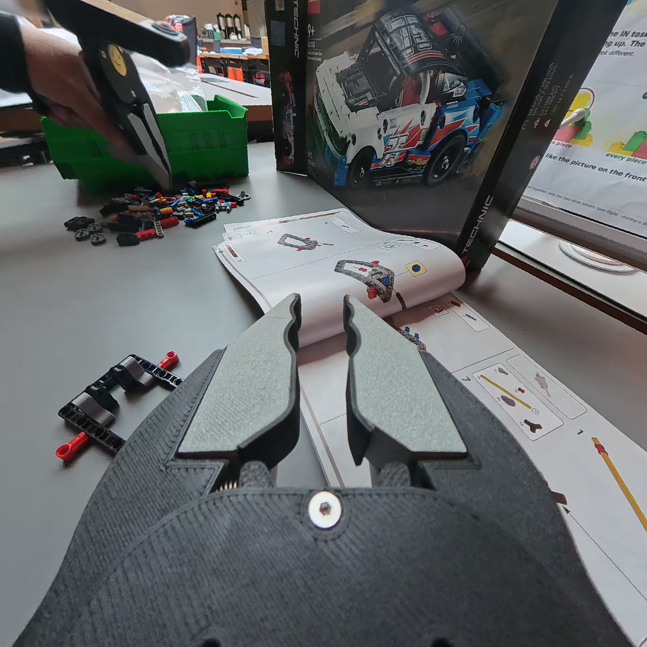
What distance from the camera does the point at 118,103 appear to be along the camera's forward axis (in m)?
0.311

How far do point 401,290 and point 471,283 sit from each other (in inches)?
4.83

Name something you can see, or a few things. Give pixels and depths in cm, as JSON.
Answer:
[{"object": "open instruction booklet", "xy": [332, 266], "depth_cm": 25.4}, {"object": "green bin", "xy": [203, 140], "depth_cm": 45.6}]

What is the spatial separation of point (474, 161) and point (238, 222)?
29.7cm

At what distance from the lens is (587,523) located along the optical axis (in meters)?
0.147

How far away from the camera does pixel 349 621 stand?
38mm

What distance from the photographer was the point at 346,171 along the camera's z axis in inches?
16.47

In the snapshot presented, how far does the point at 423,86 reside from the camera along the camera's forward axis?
0.863 feet

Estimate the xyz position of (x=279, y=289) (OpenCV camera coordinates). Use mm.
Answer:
(-36, -27, 222)

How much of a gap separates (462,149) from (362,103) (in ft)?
0.579

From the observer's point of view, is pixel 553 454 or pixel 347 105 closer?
pixel 553 454

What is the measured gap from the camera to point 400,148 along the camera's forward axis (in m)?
0.310

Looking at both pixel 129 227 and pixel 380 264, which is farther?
pixel 129 227

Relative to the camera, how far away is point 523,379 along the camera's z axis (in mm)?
212

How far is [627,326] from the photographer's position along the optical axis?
0.265 m

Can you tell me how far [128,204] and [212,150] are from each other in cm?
17.2

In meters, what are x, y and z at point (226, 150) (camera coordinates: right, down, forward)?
(-0.172, -0.307, 0.482)

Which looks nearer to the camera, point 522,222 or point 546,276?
point 522,222
